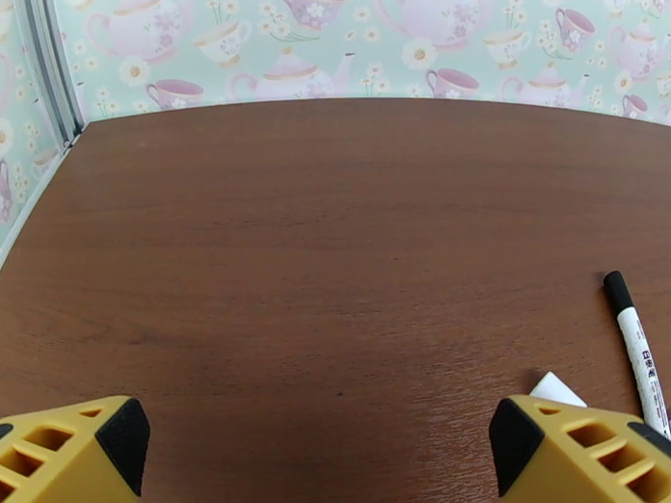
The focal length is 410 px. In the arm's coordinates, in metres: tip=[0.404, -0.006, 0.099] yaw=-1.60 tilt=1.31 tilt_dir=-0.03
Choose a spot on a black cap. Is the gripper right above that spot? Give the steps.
Black cap: pixel (614, 286)
Spot straight below the gripper: (330, 485)
Error right in the picture ≈ 0.189 m
Error up in the picture ≈ 0.092 m
Picture right, in the arm's axes = (cos(yaw), sin(yaw)) = (cos(-1.60), sin(-1.60)) = (-0.029, -1.000)
Picture up, in the arm's axes = (-sin(yaw), cos(yaw)) = (1.000, -0.029)
Move = error right × picture right + error up × picture up = 0.189 × (-0.029, -1.000) + 0.092 × (1.000, -0.029) = (0.087, -0.192) m
New position = tip + move = (0.404, -0.006) + (0.087, -0.192) = (0.491, -0.198) m
Distance to move = √(0.087² + (-0.192)²) = 0.211 m
Lined up (within 0.02 m)? 0.211 ≥ 0.02, so no
